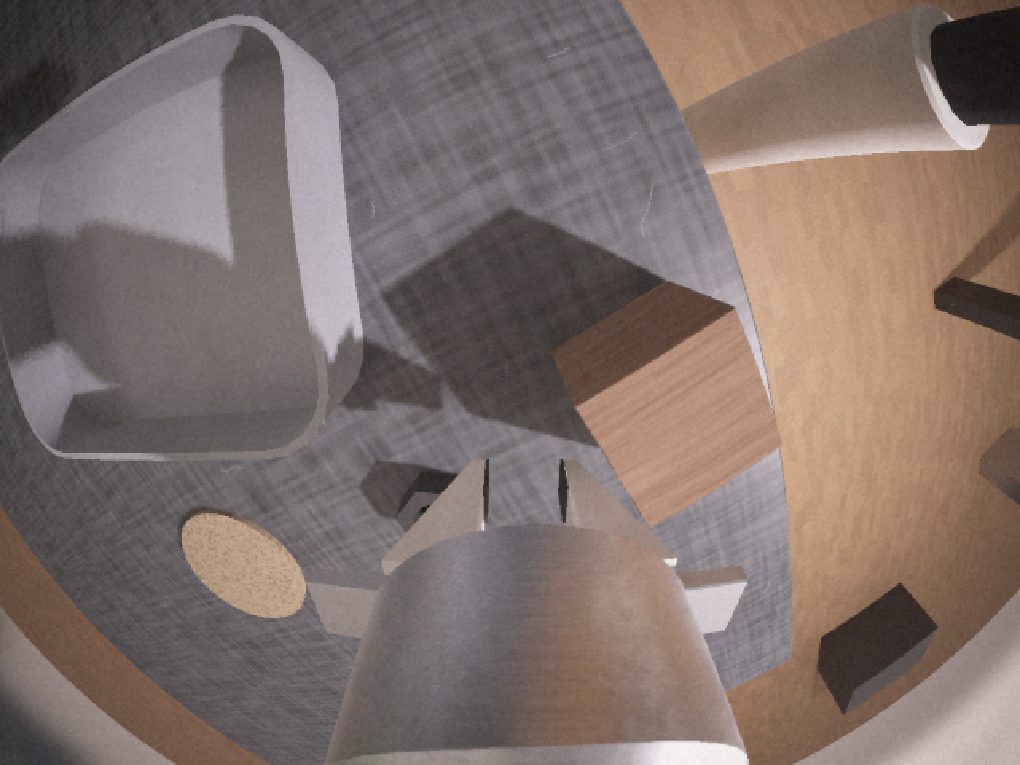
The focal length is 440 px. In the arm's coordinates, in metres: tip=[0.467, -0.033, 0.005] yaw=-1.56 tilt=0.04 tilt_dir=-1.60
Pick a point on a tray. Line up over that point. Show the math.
Tray: pixel (184, 255)
Spot straight below the gripper: (518, 425)
Gap right in the image: about -0.149 m
Gap up in the image: about 0.083 m
Image right, in the arm's axes = (cos(yaw), sin(yaw)) = (cos(-1.56), sin(-1.56)) = (0.011, -1.000)
Image up, in the arm's axes = (-sin(yaw), cos(yaw)) = (1.000, 0.011)
Move = gap right * image right + gap up * image up = -0.149 * (0.011, -1.000) + 0.083 * (1.000, 0.011) = (0.081, 0.150) m
Target = tip + move = (0.467, -0.033) + (0.081, 0.150) = (0.548, 0.117) m
Length of the move = sqrt(0.081^2 + 0.150^2) = 0.170 m
Lined up to begin with (within 0.02 m)? 0.170 >= 0.02, so no
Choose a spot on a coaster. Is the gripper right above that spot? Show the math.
Coaster: pixel (243, 564)
Spot straight below the gripper: (518, 425)
Gap right in the image: about -0.163 m
Gap up in the image: about -0.093 m
Image right, in the arm's axes = (cos(yaw), sin(yaw)) = (cos(-1.56), sin(-1.56)) = (0.011, -1.000)
Image up, in the arm's axes = (-sin(yaw), cos(yaw)) = (1.000, 0.011)
Move = gap right * image right + gap up * image up = -0.163 * (0.011, -1.000) + (-0.093) * (1.000, 0.011) = (-0.095, 0.162) m
Target = tip + move = (0.467, -0.033) + (-0.095, 0.162) = (0.372, 0.129) m
Length of the move = sqrt((-0.095)^2 + 0.162^2) = 0.188 m
Lined up (within 0.02 m)? 0.188 >= 0.02, so no
